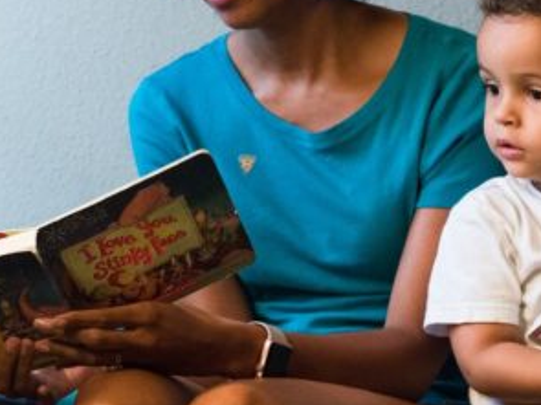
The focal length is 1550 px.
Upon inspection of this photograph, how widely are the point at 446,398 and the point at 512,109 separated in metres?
0.39

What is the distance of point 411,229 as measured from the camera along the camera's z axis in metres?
1.77

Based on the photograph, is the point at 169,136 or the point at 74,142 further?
the point at 74,142

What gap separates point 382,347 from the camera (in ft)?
5.48

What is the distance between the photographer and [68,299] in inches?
60.4

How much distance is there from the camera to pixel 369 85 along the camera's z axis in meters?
1.84

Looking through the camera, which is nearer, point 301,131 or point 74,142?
point 301,131

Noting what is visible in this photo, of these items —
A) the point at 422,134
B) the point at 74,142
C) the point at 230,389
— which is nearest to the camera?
the point at 230,389

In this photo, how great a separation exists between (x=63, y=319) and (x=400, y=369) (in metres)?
0.38

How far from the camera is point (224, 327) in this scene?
1.61m

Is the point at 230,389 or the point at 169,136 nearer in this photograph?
the point at 230,389

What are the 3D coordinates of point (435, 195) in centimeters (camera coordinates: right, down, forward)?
(19, -1, 175)

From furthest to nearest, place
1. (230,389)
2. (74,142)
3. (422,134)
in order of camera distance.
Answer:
(74,142), (422,134), (230,389)

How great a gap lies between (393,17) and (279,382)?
0.55 meters

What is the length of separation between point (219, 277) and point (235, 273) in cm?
17

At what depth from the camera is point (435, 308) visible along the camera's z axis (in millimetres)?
1583

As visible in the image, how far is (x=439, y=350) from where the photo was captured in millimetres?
1703

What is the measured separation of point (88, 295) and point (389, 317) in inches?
14.4

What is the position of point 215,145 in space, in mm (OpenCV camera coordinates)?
(-67, -69, 1883)

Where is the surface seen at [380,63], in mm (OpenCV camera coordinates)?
(132, -167, 1850)

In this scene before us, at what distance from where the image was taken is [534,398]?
1.49 meters

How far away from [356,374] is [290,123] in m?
0.33

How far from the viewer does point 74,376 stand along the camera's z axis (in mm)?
1707
